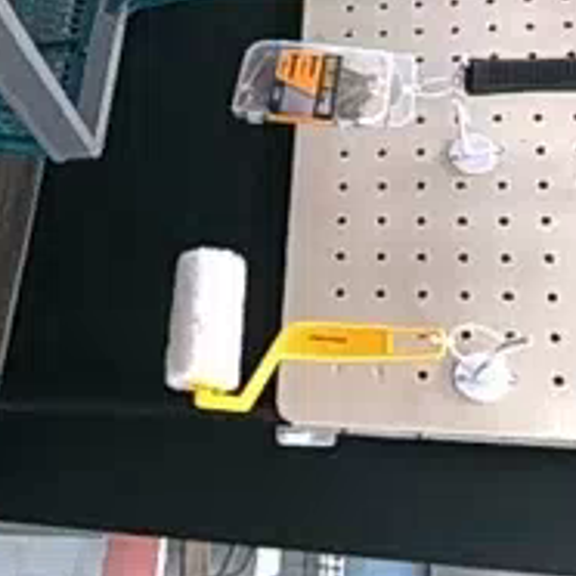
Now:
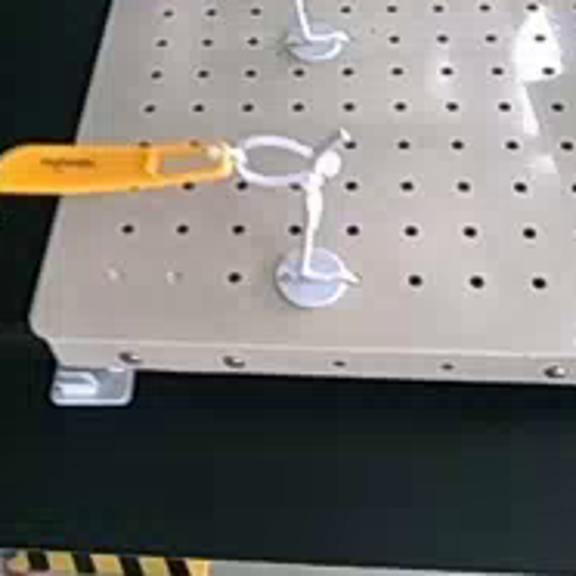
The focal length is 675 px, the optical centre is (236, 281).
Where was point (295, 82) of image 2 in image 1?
[458, 195]
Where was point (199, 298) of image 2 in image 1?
[397, 391]
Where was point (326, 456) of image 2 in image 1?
[483, 491]
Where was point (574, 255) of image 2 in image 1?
out of view
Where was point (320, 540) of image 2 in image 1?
[480, 551]
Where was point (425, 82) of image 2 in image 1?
[567, 196]
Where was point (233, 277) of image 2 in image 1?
[421, 374]
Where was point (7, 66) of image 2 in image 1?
[195, 137]
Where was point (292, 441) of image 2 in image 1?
[457, 478]
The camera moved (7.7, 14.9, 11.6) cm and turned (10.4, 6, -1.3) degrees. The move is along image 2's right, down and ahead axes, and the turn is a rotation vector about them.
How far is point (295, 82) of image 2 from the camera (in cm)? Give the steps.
Same point in image 1: (458, 195)
Lens distortion: small
Corrected for the turn = (458, 195) rotated by (-10.4, -6, 1.3) degrees = (381, 323)
Parallax in y = 323 − 82 = 241 px
Pixels from centre = 323 − 281 = 42 px
Depth = (focal length × move down − pixels from centre × move ahead) ÷ parallax = (675 × 14.9 − 42 × 11.6) ÷ 241 = (10057.5 − 487.2) ÷ 241 = 9570.3 ÷ 241 = 39.7 cm
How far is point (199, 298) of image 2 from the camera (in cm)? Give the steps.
Same point in image 1: (397, 391)
Lens distortion: small
Corrected for the turn = (397, 391) rotated by (-10.4, -6, 1.3) degrees = (326, 522)
Parallax in y = 522 − 298 = 224 px
Pixels from centre = 522 − 281 = 241 px
Depth = (focal length × move down − pixels from centre × move ahead) ÷ parallax = (675 × 14.9 − 241 × 11.6) ÷ 224 = (10057.5 − 2795.6) ÷ 224 = 7261.9 ÷ 224 = 32.4 cm
